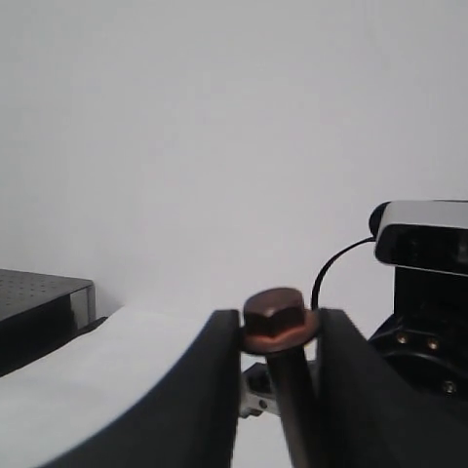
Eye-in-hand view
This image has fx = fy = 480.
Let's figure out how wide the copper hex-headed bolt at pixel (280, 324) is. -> 0.6 inches
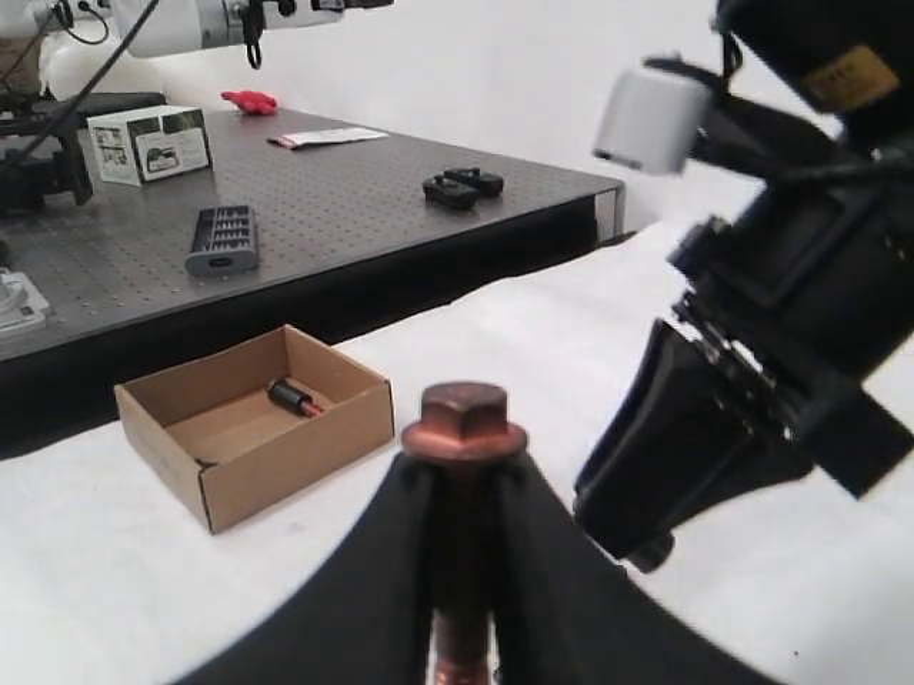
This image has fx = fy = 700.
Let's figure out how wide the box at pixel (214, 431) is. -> 6.7 inches
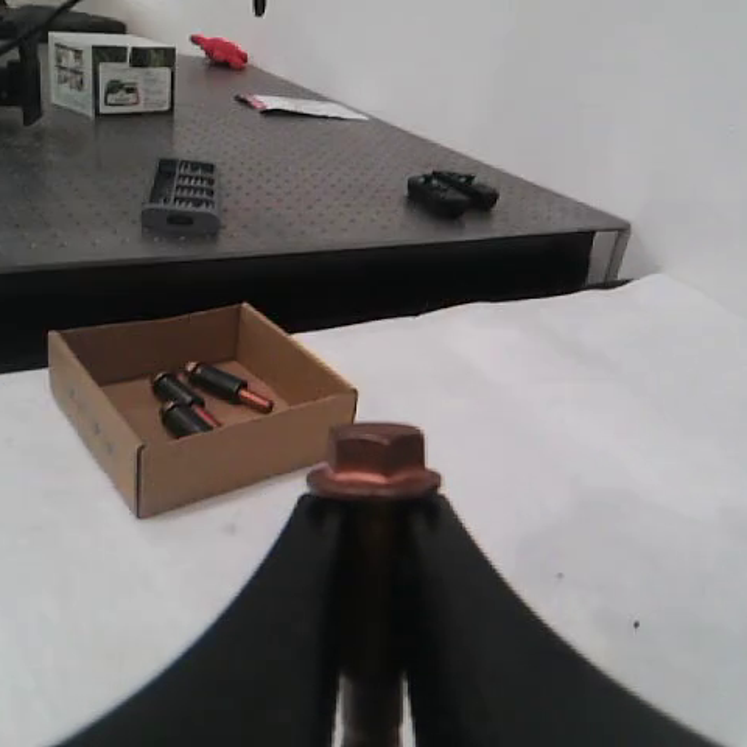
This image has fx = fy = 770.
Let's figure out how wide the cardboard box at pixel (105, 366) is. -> 6.7 inches
